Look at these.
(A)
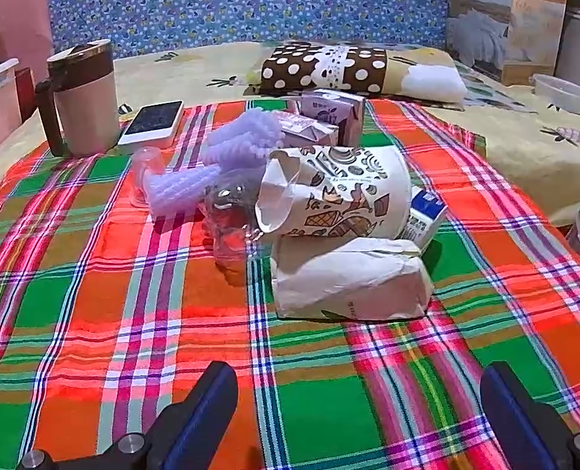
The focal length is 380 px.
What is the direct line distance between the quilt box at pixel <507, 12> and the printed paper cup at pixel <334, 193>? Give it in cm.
125.5cm
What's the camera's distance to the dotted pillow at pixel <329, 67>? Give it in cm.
78.5cm
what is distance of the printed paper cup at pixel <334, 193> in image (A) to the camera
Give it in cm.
19.4cm
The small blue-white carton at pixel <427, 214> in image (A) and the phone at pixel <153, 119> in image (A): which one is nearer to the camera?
The small blue-white carton
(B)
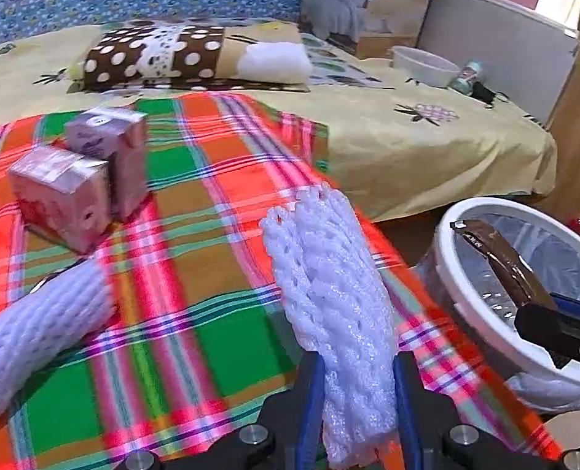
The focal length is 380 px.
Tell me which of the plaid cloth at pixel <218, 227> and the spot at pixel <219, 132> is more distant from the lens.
The spot at pixel <219, 132>
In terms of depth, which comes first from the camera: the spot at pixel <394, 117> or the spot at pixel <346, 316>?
The spot at pixel <346, 316>
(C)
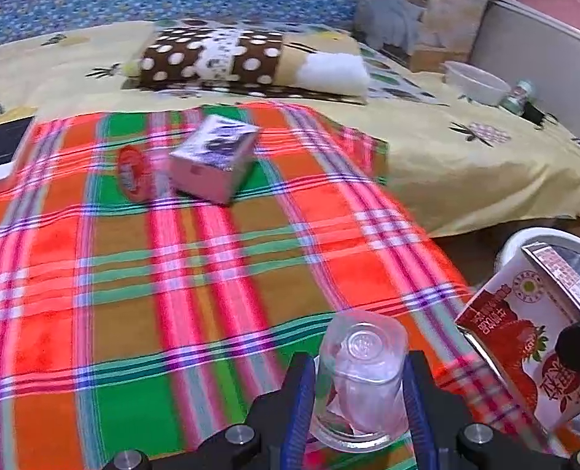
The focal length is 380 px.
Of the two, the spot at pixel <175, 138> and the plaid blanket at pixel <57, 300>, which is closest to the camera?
The plaid blanket at pixel <57, 300>
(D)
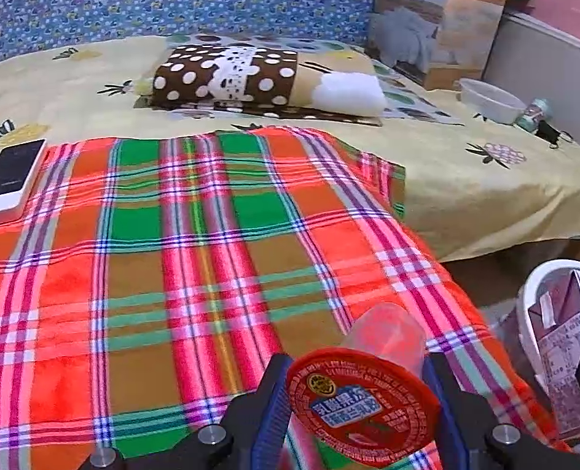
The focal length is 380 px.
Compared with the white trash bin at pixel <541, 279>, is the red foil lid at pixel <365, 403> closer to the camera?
Yes
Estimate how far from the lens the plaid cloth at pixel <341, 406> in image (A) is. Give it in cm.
16.3cm
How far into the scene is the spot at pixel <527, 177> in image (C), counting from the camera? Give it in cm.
73.3cm
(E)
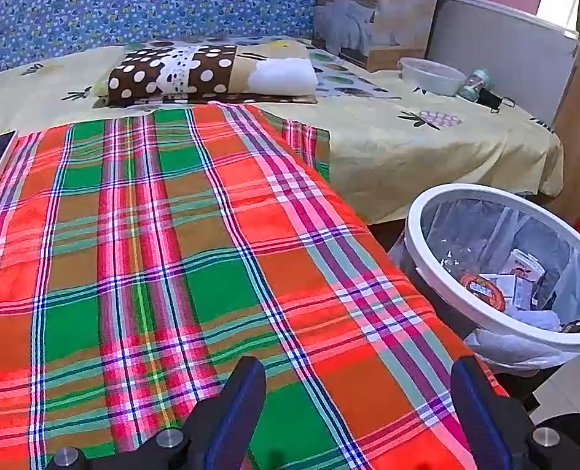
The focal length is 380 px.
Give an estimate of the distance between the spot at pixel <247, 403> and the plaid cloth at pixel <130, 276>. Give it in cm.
18.4cm
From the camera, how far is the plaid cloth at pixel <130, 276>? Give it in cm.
25.1cm
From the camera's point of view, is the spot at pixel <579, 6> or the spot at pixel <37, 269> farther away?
The spot at pixel <579, 6>
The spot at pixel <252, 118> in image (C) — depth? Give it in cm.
40.7cm
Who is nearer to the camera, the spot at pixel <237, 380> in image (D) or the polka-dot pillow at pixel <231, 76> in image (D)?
The spot at pixel <237, 380> in image (D)
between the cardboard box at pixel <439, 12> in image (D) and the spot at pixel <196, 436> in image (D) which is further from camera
The cardboard box at pixel <439, 12> in image (D)
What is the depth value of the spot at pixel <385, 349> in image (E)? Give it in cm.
21.8cm
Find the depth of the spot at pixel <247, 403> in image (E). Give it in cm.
9.8cm
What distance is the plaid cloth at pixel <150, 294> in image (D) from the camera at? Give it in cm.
24.1cm
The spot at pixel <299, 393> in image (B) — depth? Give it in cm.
9.3cm
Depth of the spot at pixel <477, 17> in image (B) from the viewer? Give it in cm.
103.8cm
